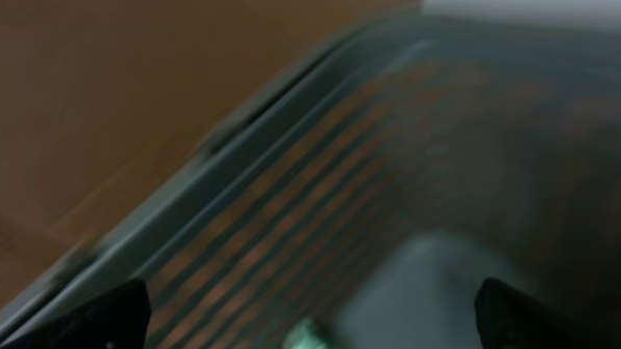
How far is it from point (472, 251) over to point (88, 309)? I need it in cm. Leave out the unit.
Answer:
35.2
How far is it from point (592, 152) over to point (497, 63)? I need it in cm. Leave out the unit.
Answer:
7.6
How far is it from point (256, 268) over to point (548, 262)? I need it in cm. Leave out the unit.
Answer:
24.8
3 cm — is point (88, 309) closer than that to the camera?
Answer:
no
